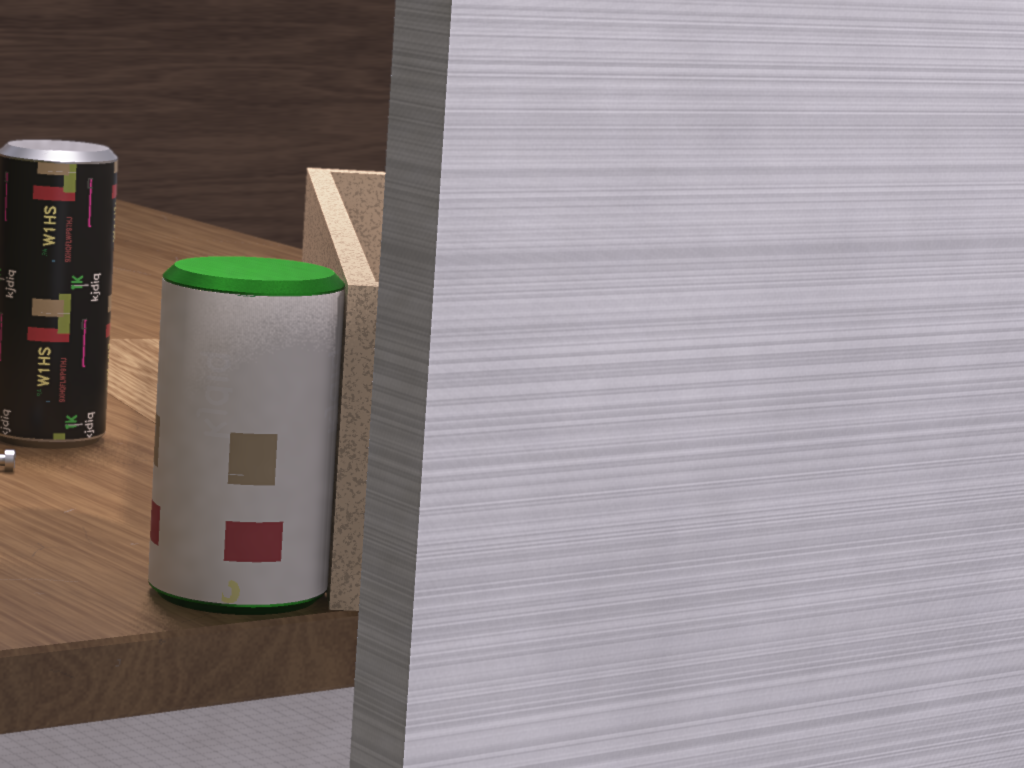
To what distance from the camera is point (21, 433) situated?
51.74 inches

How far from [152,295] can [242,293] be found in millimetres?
754

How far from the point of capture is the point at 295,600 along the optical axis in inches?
41.83

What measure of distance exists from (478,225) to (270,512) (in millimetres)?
458

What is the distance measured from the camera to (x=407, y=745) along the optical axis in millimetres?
619

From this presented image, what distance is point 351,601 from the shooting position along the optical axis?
107.3 cm

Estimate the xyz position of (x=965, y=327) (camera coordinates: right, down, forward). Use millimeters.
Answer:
(107, -13, 696)

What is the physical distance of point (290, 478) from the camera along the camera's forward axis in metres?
1.05

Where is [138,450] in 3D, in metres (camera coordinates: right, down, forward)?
(-0.169, 0.030, 1.329)

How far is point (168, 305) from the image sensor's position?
1051 mm

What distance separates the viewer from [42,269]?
4.265 feet

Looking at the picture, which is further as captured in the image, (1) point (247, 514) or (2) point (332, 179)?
(2) point (332, 179)

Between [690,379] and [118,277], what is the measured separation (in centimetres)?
122.8

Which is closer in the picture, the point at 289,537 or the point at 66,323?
the point at 289,537

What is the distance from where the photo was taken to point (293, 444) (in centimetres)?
104.9

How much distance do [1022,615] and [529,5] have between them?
22.0 cm

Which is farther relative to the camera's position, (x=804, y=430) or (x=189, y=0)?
(x=189, y=0)
